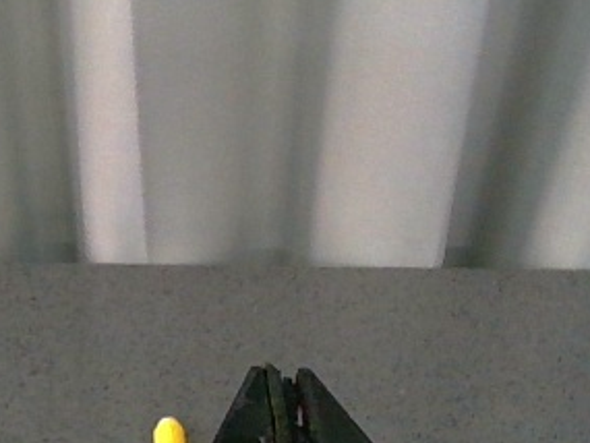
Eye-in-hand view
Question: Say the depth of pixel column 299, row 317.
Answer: 53.8 cm

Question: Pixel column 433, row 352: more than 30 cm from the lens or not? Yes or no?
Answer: yes

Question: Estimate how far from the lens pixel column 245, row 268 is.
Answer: 58.2 cm

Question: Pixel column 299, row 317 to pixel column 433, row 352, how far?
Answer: 8.6 cm

